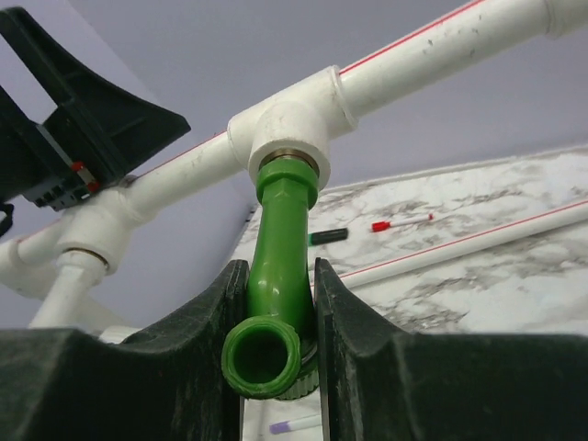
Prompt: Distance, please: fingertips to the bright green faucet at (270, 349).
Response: around 2.2 inches

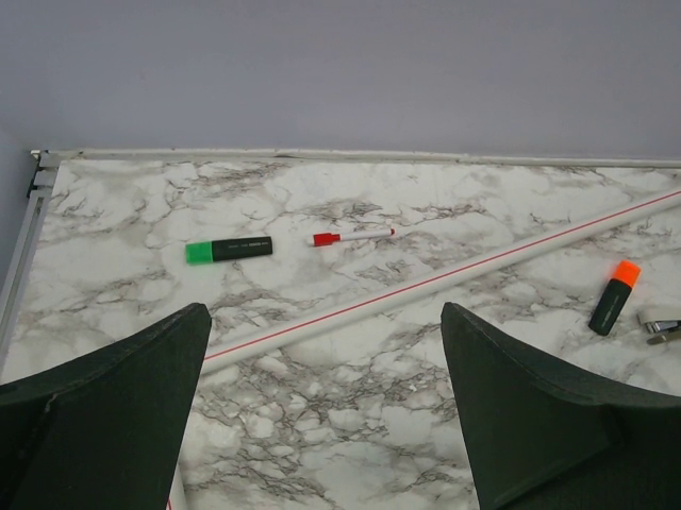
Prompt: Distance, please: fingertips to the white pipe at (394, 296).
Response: around 14.5 inches

